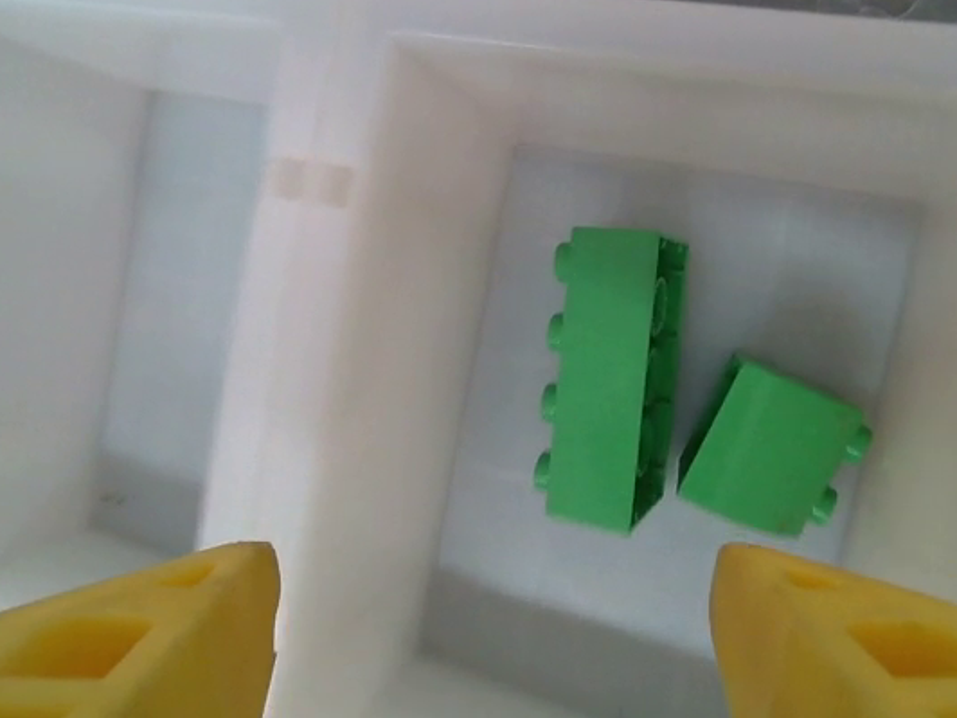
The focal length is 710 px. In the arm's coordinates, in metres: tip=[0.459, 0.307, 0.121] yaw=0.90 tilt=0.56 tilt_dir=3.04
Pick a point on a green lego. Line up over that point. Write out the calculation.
Green lego: pixel (614, 335)
Going straight down, the gripper lands at: (584, 482)
Gap right in the picture ≈ 0.006 m
Gap up in the picture ≈ 0.031 m
Picture right, in the arm's axes = (cos(yaw), sin(yaw)) = (cos(0.90), sin(0.90)) = (0.622, 0.783)
Picture up, in the arm's axes = (-sin(yaw), cos(yaw)) = (-0.783, 0.622)
Move = gap right × picture right + gap up × picture up = 0.006 × (0.622, 0.783) + 0.031 × (-0.783, 0.622) = (-0.021, 0.024) m
New position = tip + move = (0.459, 0.307) + (-0.021, 0.024) = (0.438, 0.331) m
Distance to move = √((-0.021)² + 0.024²) = 0.032 m
Lined up before moving (within 0.02 m)? 0.032 ≥ 0.02, so no
